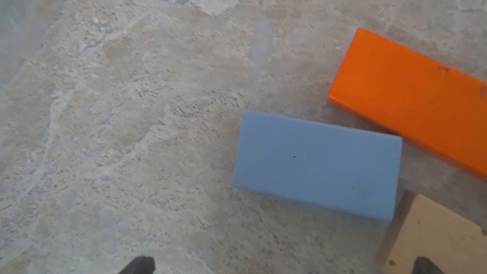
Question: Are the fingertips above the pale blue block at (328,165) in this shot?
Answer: No.

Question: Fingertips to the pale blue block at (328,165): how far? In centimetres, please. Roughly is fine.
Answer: The fingertips are 4 cm from the pale blue block at (328,165).

